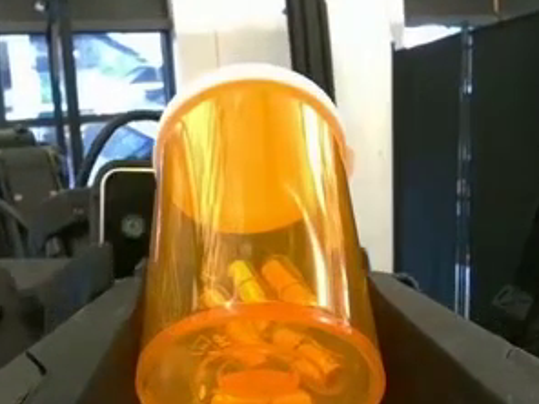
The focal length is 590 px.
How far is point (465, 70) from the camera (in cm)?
285.7
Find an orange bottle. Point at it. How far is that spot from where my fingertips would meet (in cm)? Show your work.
Where the fingertips would meet: at (246, 305), depth ≈ 11.0 cm
Orange bottle: at (261, 370), depth ≈ 8.9 cm
Forward = object depth − fingertip depth = 8.9 − 11.0 = -2.1 cm
Right of the fingertips ≈ 0.0 cm
Down from the fingertips ≈ 0.6 cm
Total distance = √(forward² + right² + down²) = √((-2.1)² + 0.0² + 0.6²) = 2.2 cm
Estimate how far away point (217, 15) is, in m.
4.27
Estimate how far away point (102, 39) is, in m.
4.29
